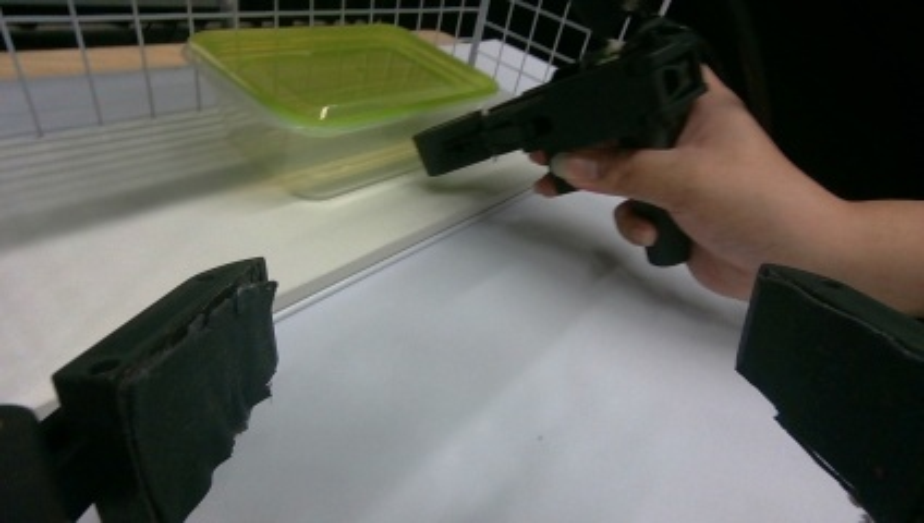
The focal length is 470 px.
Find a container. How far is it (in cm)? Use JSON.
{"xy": [317, 142], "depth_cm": 22.6}
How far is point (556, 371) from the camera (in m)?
0.213
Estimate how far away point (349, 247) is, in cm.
22.2
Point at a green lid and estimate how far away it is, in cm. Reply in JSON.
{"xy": [341, 79], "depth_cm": 31.2}
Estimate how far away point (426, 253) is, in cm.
25.5
